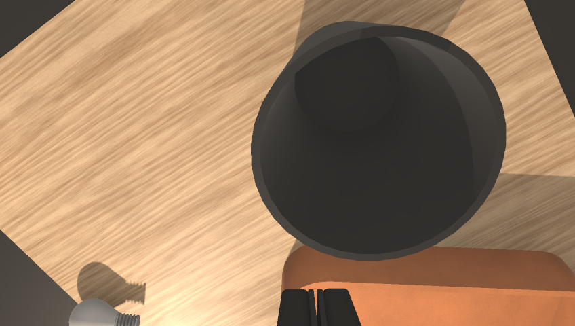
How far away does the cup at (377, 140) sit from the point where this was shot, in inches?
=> 9.2 in.
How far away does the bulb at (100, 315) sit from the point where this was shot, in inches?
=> 11.0 in.
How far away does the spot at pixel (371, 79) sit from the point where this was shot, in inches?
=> 9.3 in.
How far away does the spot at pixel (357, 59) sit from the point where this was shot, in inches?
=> 9.2 in.
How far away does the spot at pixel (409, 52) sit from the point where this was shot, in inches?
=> 7.9 in.
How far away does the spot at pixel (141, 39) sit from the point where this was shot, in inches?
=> 9.2 in.
